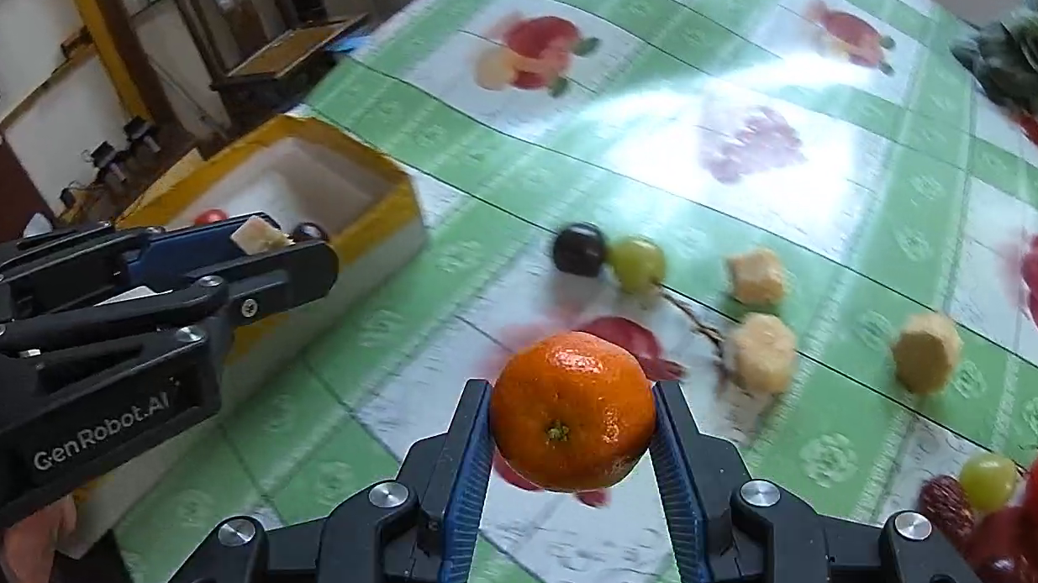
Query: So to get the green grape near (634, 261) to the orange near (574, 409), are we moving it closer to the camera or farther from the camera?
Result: closer
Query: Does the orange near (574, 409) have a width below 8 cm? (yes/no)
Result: yes
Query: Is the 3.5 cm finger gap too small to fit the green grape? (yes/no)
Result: no
